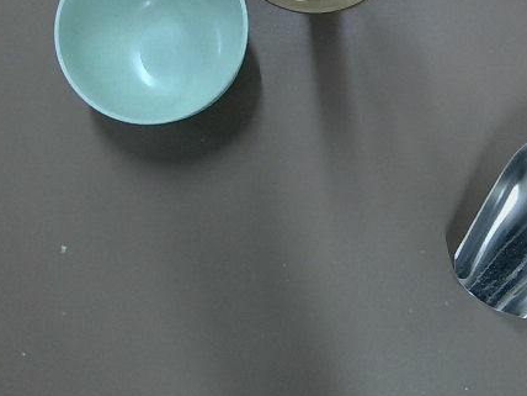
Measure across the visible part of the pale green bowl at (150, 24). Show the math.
Actual size ≈ 13.2 cm
Edges: (54, 29), (246, 29)
Size in the image = 246 - 54 = 192 px
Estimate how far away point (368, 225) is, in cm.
43.6
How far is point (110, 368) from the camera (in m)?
0.430
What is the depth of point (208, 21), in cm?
43.6
